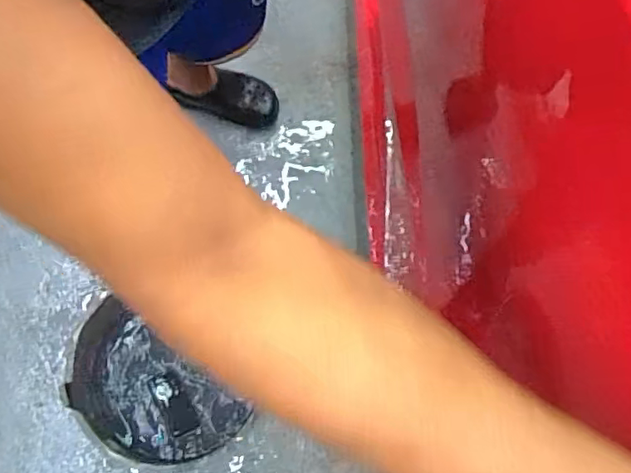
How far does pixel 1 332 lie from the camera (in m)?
1.079

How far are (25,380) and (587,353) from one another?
97.8 cm

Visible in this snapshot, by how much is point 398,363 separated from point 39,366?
102.6cm

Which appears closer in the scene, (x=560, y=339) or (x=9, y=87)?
(x=9, y=87)

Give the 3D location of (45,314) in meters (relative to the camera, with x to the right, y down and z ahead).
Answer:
(-0.557, 0.162, 1.094)

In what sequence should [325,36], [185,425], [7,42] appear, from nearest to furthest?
[7,42], [185,425], [325,36]

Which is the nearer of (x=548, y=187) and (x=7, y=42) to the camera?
(x=7, y=42)

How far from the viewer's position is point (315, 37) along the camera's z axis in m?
1.452

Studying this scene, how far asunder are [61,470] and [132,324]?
0.341 m

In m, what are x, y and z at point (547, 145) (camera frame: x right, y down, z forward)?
(0.240, -0.094, 0.622)

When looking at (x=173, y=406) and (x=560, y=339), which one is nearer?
(x=560, y=339)

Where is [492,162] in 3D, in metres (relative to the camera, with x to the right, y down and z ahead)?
(0.207, -0.087, 0.697)

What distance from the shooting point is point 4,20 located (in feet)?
0.540

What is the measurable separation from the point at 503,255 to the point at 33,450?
35.78 inches

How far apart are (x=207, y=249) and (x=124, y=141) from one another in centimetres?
5.7

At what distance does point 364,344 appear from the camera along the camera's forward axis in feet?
0.766

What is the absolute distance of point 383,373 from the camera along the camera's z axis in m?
0.230

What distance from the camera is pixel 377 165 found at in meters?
1.024

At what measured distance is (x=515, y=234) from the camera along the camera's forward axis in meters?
0.640

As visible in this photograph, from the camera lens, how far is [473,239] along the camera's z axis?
2.353ft

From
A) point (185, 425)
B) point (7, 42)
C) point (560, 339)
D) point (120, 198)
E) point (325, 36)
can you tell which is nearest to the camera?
point (7, 42)

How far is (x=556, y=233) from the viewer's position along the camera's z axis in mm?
606

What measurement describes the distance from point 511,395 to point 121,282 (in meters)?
0.171
